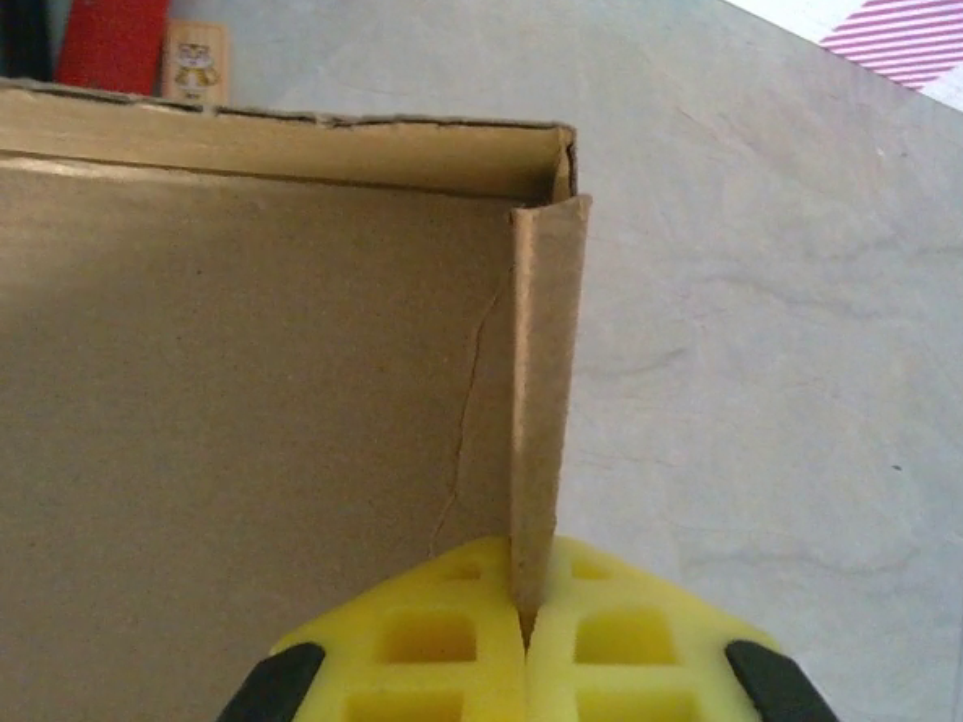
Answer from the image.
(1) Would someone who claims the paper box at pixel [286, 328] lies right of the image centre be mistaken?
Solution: yes
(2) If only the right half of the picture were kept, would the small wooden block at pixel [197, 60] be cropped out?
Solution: yes
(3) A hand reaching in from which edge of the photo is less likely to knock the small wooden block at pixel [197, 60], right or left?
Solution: right
